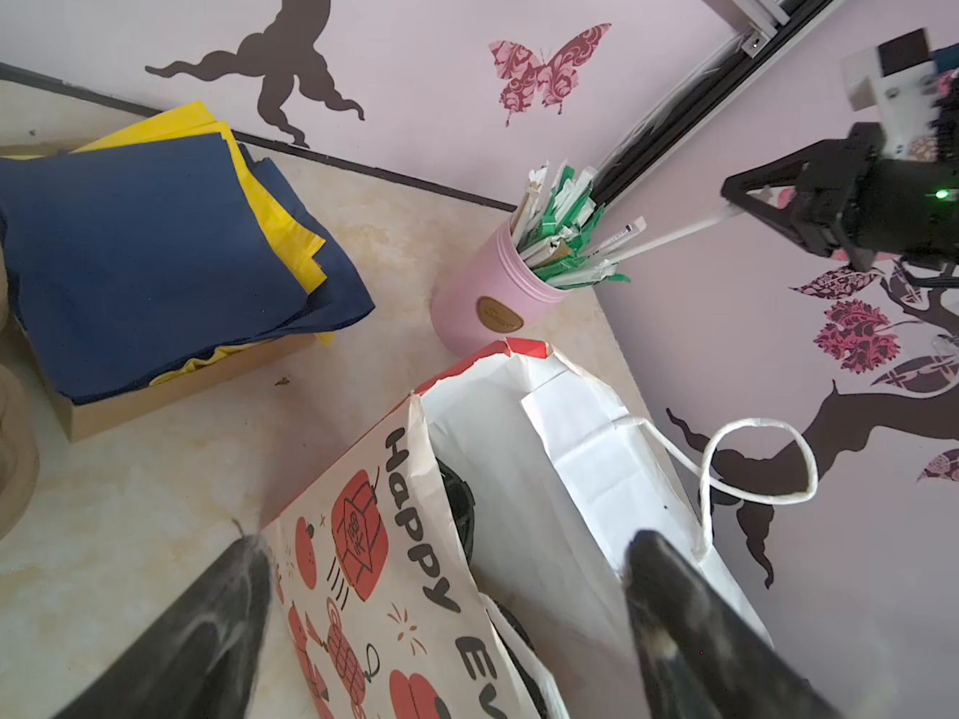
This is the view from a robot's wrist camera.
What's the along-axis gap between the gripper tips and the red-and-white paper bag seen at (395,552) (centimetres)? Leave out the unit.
7.2
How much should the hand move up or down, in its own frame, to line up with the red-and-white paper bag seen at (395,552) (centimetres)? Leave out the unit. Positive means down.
9.3
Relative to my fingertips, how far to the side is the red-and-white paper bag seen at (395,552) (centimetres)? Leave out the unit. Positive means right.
-1.9
